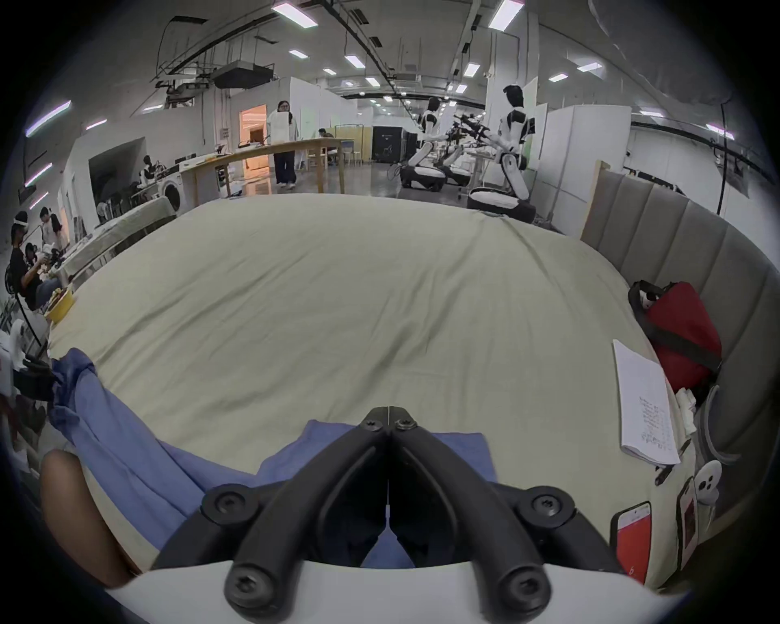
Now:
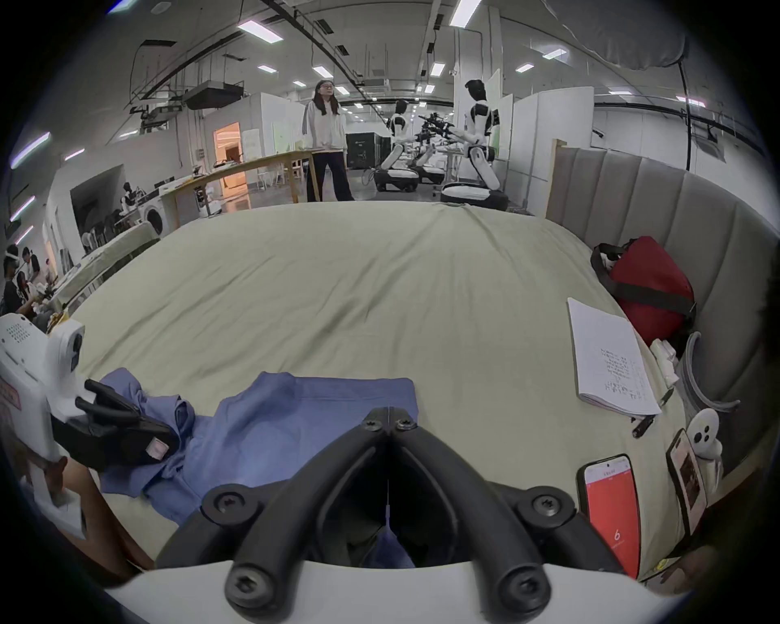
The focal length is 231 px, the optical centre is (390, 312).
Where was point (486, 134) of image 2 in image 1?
[521, 142]
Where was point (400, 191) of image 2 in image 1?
[425, 190]
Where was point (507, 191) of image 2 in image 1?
[533, 201]
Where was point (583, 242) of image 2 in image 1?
[620, 273]
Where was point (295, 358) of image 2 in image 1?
[347, 401]
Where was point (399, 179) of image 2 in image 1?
[425, 177]
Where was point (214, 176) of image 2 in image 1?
[237, 156]
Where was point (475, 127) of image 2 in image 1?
[511, 134]
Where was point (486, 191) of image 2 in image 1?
[515, 200]
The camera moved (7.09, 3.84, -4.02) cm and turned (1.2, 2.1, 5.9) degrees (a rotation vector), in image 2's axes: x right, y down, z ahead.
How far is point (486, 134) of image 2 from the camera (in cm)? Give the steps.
Match in image 1: (521, 142)
Lens distortion: too large to triangulate
Estimated depth ~ 167.7 cm
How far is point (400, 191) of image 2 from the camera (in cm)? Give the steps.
Match in image 1: (425, 190)
Lens distortion: too large to triangulate
Estimated depth ~ 345.5 cm
